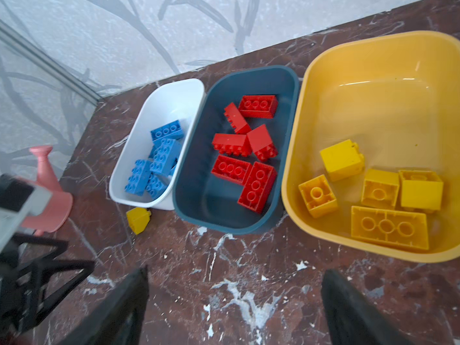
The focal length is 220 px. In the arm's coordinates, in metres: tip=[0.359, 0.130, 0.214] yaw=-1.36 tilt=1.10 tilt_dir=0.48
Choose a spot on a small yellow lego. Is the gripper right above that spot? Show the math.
Small yellow lego: pixel (318, 196)
Going straight down, the gripper lands at: (315, 294)
Error right in the image ≈ 0.026 m
Error up in the image ≈ 0.094 m
Image right, in the arm's axes = (cos(yaw), sin(yaw)) = (cos(-1.36), sin(-1.36)) = (0.209, -0.978)
Image up, in the arm's axes = (-sin(yaw), cos(yaw)) = (0.978, 0.209)
Move = error right * image right + error up * image up = 0.026 * (0.209, -0.978) + 0.094 * (0.978, 0.209) = (0.097, -0.006) m
Target = tip + move = (0.359, 0.130) + (0.097, -0.006) = (0.456, 0.124) m
Length of the move = sqrt(0.097^2 + (-0.006)^2) = 0.097 m
Lined up (within 0.02 m)? 0.097 >= 0.02, so no
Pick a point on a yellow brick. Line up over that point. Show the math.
Yellow brick: pixel (381, 183)
Going straight down, the gripper lands at: (315, 294)
Error right in the image ≈ 0.093 m
Error up in the image ≈ 0.097 m
Image right, in the arm's axes = (cos(yaw), sin(yaw)) = (cos(-1.36), sin(-1.36)) = (0.209, -0.978)
Image up, in the arm's axes = (-sin(yaw), cos(yaw)) = (0.978, 0.209)
Move = error right * image right + error up * image up = 0.093 * (0.209, -0.978) + 0.097 * (0.978, 0.209) = (0.114, -0.071) m
Target = tip + move = (0.359, 0.130) + (0.114, -0.071) = (0.473, 0.059) m
Length of the move = sqrt(0.114^2 + (-0.071)^2) = 0.134 m
Already lined up (within 0.02 m)? 0.134 >= 0.02, so no
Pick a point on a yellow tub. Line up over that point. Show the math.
Yellow tub: pixel (387, 92)
Going straight down, the gripper lands at: (315, 294)
Error right in the image ≈ 0.142 m
Error up in the image ≈ 0.226 m
Image right, in the arm's axes = (cos(yaw), sin(yaw)) = (cos(-1.36), sin(-1.36)) = (0.209, -0.978)
Image up, in the arm's axes = (-sin(yaw), cos(yaw)) = (0.978, 0.209)
Move = error right * image right + error up * image up = 0.142 * (0.209, -0.978) + 0.226 * (0.978, 0.209) = (0.251, -0.092) m
Target = tip + move = (0.359, 0.130) + (0.251, -0.092) = (0.610, 0.038) m
Length of the move = sqrt(0.251^2 + (-0.092)^2) = 0.267 m
Already lined up (within 0.02 m)? 0.267 >= 0.02, so no
